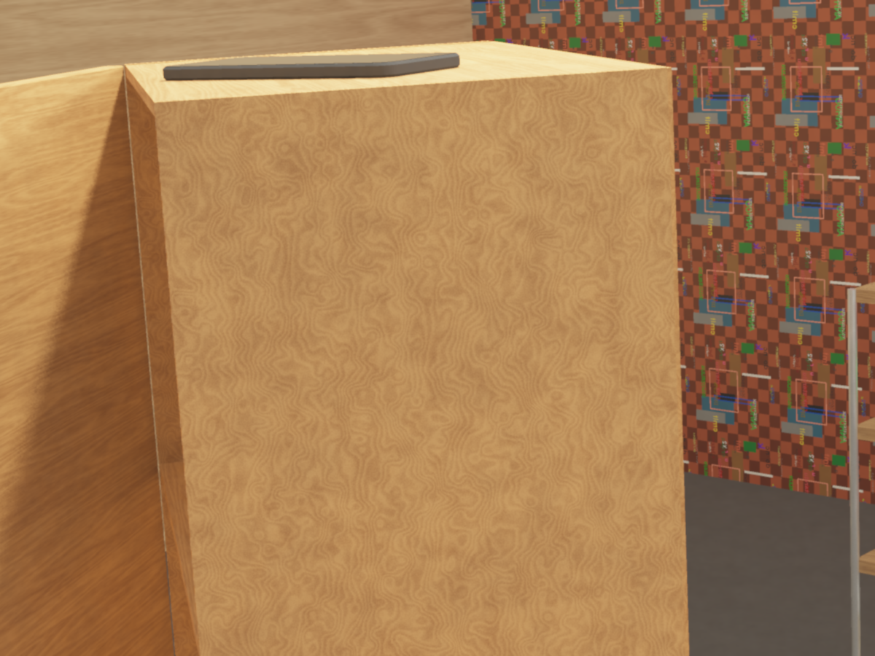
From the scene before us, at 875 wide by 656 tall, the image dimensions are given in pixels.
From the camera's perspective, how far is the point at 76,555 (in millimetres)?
1197

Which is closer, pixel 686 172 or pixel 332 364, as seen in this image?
pixel 332 364

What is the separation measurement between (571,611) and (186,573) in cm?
23.7

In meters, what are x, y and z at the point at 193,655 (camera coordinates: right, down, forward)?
(-0.176, 0.236, 1.352)

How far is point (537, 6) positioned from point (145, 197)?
3.605 meters

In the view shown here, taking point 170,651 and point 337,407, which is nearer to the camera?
point 337,407

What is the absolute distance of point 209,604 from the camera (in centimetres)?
93.7

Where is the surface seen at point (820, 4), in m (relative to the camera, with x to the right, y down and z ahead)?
(0.866, -0.731, 4.241)

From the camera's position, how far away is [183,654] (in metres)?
1.351

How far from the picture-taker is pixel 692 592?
3.859 m

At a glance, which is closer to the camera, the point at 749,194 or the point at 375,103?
the point at 375,103

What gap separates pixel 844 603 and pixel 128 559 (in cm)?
270.3

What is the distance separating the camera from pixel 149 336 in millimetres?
1304

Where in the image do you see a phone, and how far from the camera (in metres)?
(313, 67), 1.002 metres

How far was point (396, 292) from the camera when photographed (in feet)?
3.042

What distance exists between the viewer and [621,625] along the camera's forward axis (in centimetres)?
98.4

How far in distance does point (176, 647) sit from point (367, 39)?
344.5 centimetres

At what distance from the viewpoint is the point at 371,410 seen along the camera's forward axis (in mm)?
936
